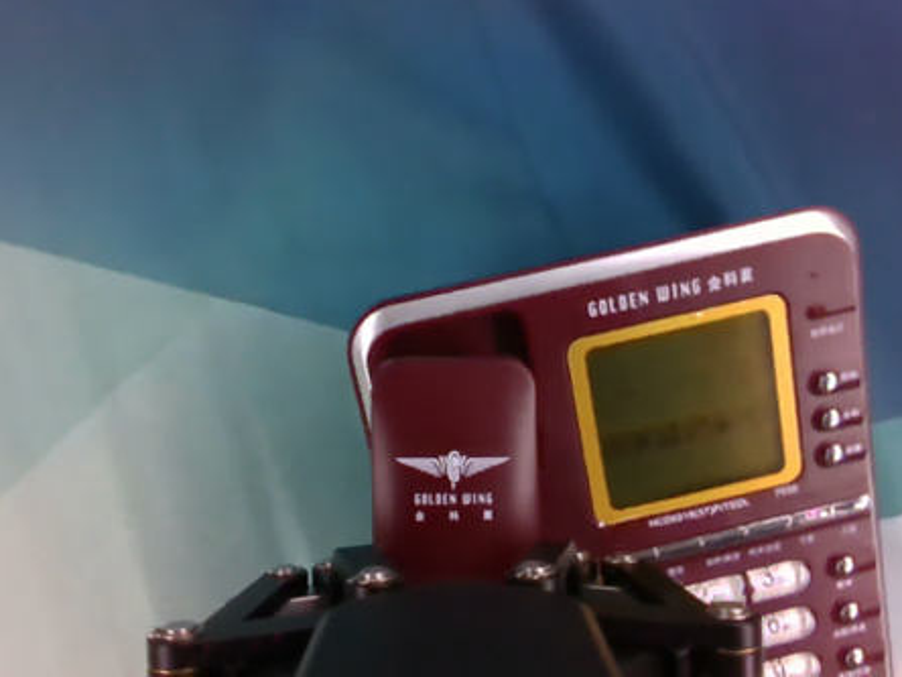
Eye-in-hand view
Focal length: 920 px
Is the width of the yellowish display small enough for fingers that open to 4 inches? (Y/N)
=> Y.
Give the horizontal direction the maroon telephone has to move in to be centred in the image.
=> Left.
